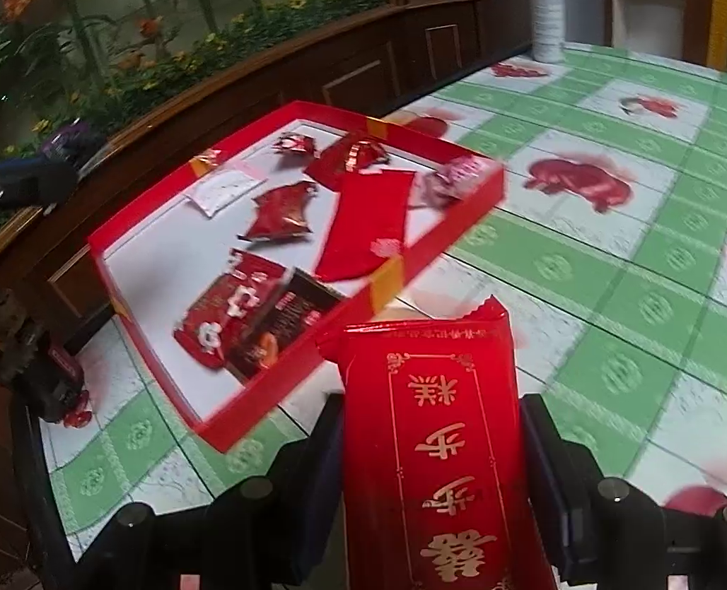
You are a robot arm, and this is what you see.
<question>Find the depth of the long red packet @ 447,484. In metres, please. Digits only.</question>
<answer>0.097</answer>
<question>How much larger is the depth of the surface at 532,116 than that of the surface at 543,463? In metres, please. Digits only.</question>
<answer>0.313</answer>
<question>Order the surface at 569,232 and the surface at 353,514 by distance to the camera: which is closest?</question>
<answer>surface at 353,514</answer>
<question>Could you check if the surface at 463,128 is closer to the camera than 0.2 m?</question>
<answer>no</answer>
<question>Which is nearer to us in this shot, the surface at 683,96 or the surface at 704,394?</question>
<answer>surface at 704,394</answer>
<question>Based on this photo, what's the distance between the surface at 532,116 and the surface at 569,232? In metres, please. Digits only.</question>
<answer>0.196</answer>
